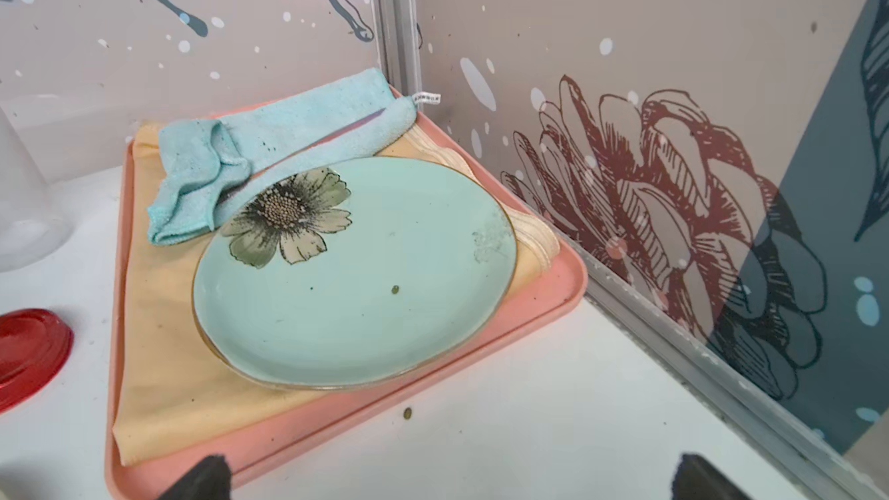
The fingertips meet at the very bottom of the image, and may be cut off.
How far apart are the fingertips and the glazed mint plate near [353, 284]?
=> 19.7 centimetres
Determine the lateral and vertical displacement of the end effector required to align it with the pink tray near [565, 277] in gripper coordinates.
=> right 7.4 centimetres, down 7.2 centimetres
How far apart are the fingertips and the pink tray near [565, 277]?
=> 21.0 centimetres
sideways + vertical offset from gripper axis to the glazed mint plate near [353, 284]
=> left 6.2 centimetres, down 7.1 centimetres
